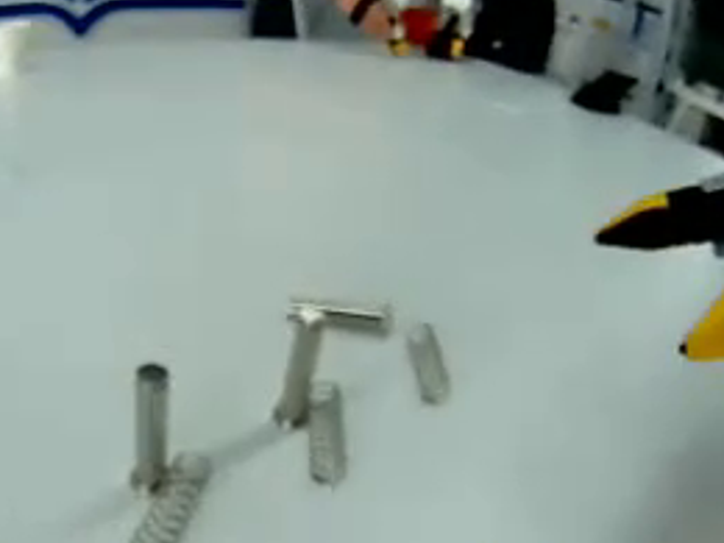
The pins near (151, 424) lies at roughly 7.6 inches from the camera.
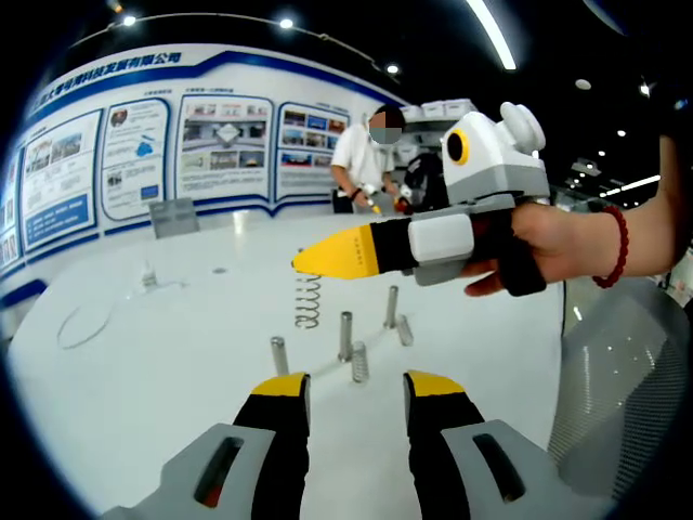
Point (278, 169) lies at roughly 84.6 inches from the camera.
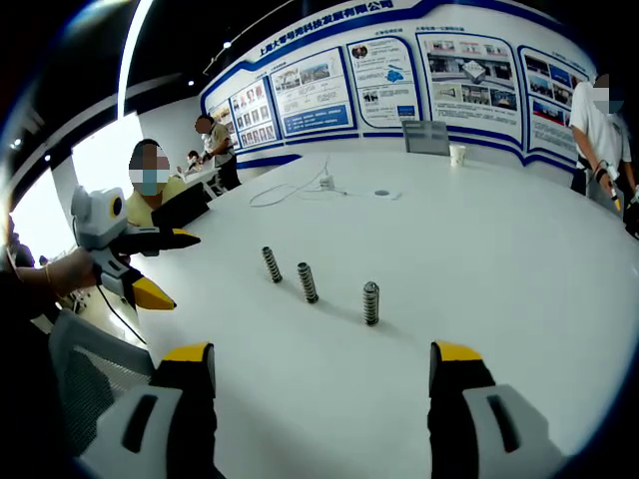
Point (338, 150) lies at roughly 94.8 inches from the camera.
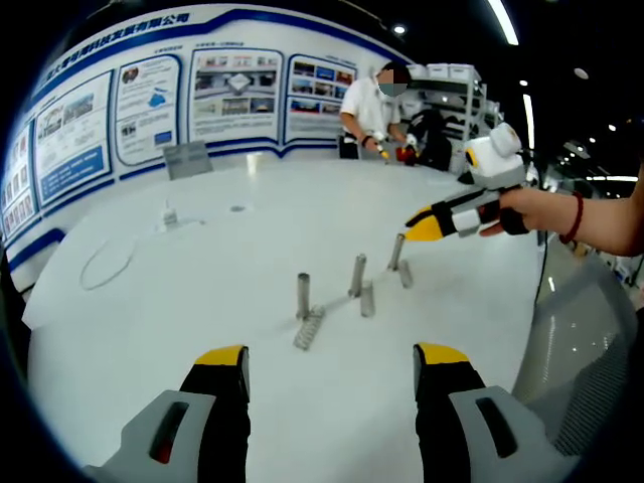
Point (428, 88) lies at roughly 78.8 inches from the camera.
